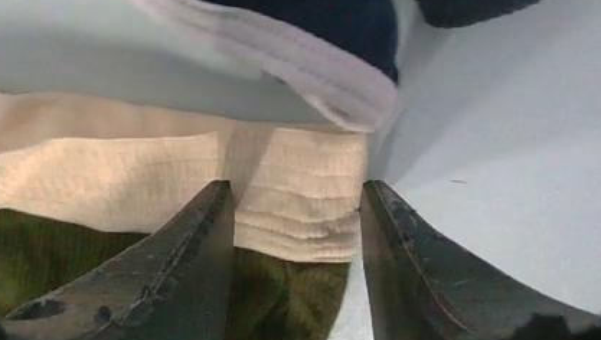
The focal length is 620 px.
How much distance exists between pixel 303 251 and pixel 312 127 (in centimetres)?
3.3

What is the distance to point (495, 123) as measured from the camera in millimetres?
141

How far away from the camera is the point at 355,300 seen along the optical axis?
0.171m

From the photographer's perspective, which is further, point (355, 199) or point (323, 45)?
point (355, 199)

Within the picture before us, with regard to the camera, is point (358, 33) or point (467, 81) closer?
point (358, 33)

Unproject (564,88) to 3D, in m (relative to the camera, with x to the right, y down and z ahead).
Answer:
(0.058, -0.018, 0.135)

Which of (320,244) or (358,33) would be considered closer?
(358,33)

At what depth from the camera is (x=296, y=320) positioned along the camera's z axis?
0.547 ft

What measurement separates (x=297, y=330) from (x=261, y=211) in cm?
3.7

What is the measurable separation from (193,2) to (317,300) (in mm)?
94

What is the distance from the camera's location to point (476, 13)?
0.111 m

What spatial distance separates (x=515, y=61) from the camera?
0.438 feet

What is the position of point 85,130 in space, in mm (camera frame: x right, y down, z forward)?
(-52, -10, 150)

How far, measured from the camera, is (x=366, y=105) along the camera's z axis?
0.346 ft

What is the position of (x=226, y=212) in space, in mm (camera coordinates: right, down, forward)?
(-16, 9, 133)

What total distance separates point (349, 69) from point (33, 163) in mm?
92

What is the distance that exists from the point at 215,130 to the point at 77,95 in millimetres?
35

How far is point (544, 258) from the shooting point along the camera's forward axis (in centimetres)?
15.8

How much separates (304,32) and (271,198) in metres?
0.061

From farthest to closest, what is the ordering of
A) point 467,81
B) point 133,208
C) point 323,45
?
point 133,208
point 467,81
point 323,45

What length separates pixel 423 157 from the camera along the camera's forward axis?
148 millimetres

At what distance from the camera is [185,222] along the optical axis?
0.113m

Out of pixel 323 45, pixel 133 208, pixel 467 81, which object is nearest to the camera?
pixel 323 45
